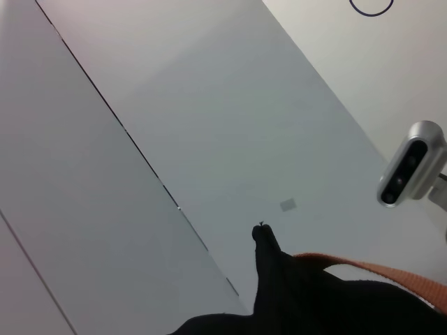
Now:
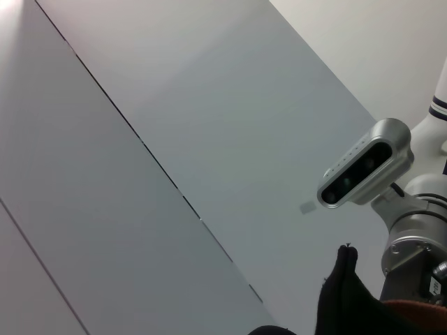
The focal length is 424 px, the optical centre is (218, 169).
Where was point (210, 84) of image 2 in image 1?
[198, 78]
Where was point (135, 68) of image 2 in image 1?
[122, 57]
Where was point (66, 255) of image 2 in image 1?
[48, 242]
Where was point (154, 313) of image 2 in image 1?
[133, 303]
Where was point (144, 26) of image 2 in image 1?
[134, 15]
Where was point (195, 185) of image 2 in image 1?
[178, 178]
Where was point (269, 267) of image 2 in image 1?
[247, 262]
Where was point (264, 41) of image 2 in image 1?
[254, 39]
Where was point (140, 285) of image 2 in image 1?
[120, 274]
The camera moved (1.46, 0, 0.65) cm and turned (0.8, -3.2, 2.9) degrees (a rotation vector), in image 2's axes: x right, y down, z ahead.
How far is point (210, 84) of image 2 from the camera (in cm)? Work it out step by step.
In image 1: (198, 78)
Lens distortion: small
Without the rotation = (198, 78) rotated by (-0.8, 3.2, -2.9) degrees = (217, 85)
Disparity in x = 217 − 210 = 7 px, too small to triangulate
Depth by eye ≈ 88.7 cm
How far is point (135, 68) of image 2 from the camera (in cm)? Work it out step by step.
In image 1: (122, 57)
Lens distortion: small
Without the rotation = (122, 57) rotated by (-0.8, 3.2, -2.9) degrees = (142, 69)
Disparity in x = 142 − 135 = 7 px, too small to triangulate
Depth by eye ≈ 93.9 cm
